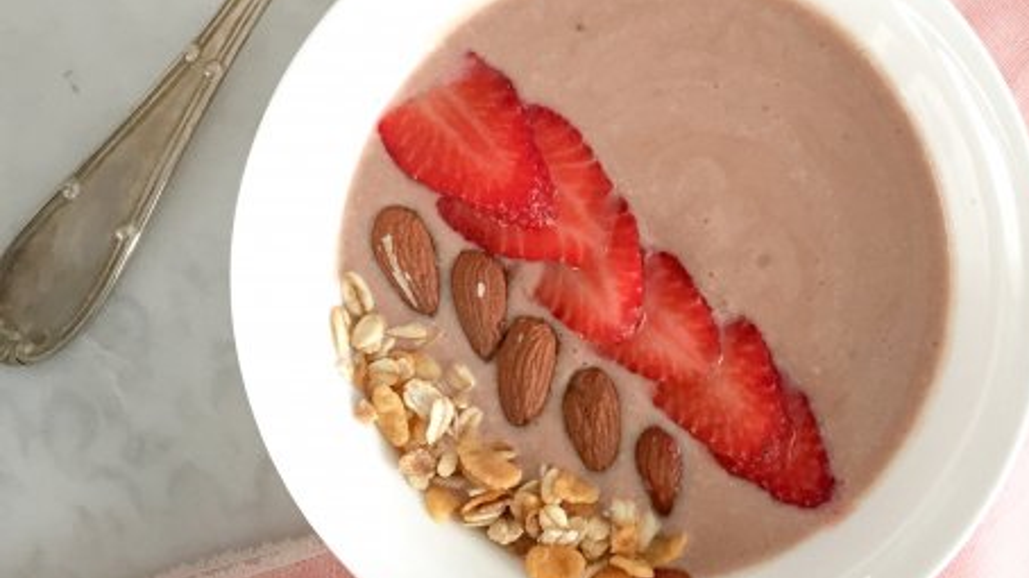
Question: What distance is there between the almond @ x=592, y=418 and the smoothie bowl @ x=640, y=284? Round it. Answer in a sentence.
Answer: I'd say 3 cm.

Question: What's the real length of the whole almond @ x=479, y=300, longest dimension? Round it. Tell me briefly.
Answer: Probably 2 cm.

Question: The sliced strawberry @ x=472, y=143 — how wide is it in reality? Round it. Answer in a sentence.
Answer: It's about 3 cm across.

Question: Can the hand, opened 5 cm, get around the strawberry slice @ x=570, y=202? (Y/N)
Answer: Y

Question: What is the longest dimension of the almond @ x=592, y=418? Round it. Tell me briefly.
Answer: Roughly 2 cm.

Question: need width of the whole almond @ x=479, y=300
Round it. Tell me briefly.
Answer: Somewhere near 1 cm.

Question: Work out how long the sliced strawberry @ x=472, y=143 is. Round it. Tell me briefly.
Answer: 4 cm end to end.

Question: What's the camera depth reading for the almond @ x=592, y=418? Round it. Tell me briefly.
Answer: About 55 cm.

